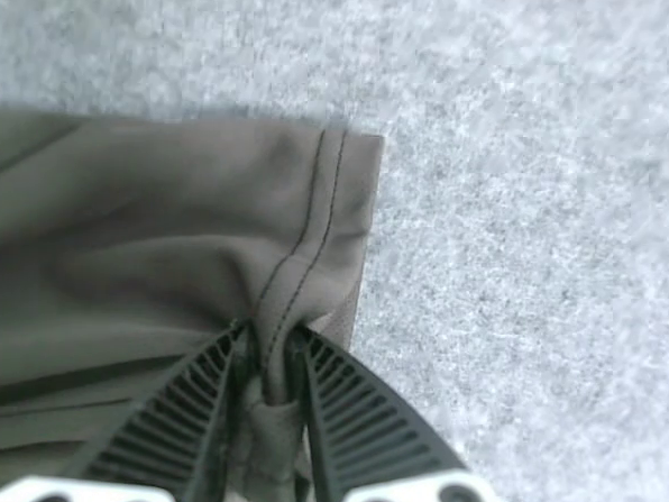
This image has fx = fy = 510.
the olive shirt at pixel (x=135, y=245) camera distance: 0.147 meters.
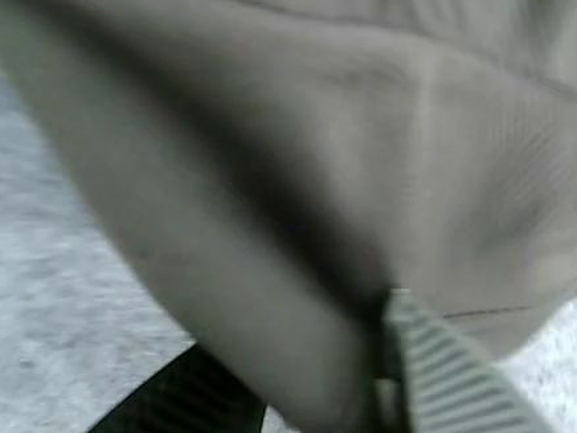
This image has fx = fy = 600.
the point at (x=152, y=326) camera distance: 0.146 meters.
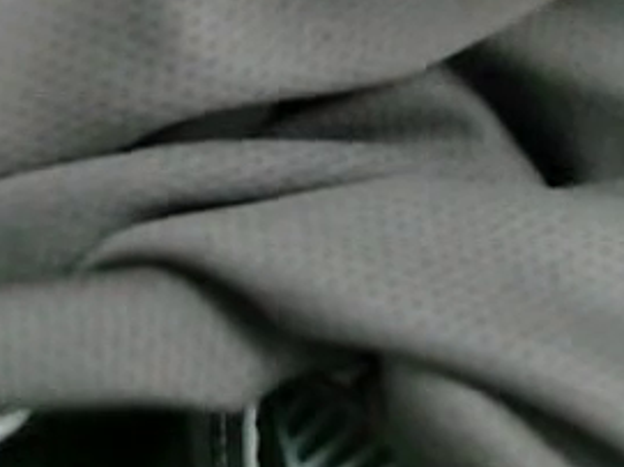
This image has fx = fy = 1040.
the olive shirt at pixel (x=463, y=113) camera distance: 0.128 meters.
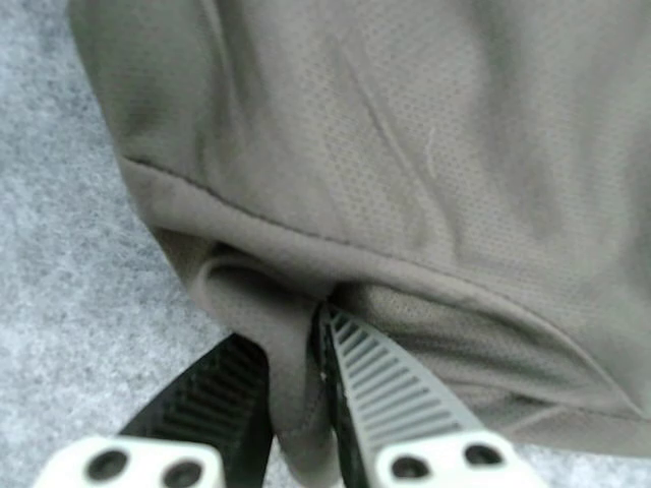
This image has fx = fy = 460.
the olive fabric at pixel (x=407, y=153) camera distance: 0.113 meters.
